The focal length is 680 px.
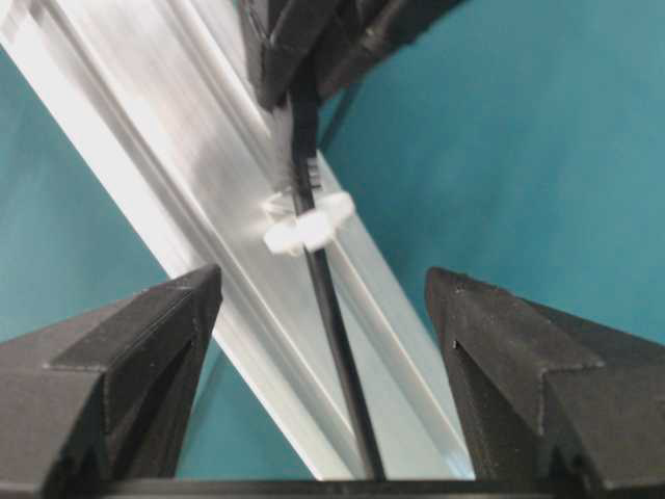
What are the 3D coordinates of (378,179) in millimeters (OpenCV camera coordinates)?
(19, -30, 253)

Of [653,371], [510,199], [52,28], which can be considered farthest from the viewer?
[510,199]

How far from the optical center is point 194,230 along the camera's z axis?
8.40 inches

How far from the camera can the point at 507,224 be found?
27.1cm

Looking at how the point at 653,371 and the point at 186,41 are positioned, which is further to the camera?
the point at 186,41

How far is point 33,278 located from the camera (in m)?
0.225

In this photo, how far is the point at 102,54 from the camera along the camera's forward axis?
0.198 meters

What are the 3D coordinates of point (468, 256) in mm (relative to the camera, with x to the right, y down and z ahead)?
(55, -1, 269)

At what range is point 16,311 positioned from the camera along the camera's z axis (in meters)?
0.225

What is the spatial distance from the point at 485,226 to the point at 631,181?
0.069 meters

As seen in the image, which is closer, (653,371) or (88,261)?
(653,371)

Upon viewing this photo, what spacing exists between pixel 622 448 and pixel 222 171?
0.162 m

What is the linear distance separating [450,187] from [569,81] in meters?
0.065

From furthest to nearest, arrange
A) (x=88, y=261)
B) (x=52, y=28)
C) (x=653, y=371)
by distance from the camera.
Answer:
(x=88, y=261)
(x=52, y=28)
(x=653, y=371)

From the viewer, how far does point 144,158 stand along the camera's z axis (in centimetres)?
20.6

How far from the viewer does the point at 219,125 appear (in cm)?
21.0

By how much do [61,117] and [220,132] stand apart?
0.047 meters

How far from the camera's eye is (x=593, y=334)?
0.319 ft

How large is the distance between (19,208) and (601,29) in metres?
0.226

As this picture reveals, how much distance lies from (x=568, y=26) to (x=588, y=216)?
3.01 inches

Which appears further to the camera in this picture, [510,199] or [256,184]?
[510,199]

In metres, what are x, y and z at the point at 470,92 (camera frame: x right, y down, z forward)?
(0.054, -0.064, 0.256)

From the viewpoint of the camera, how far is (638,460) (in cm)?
7.0
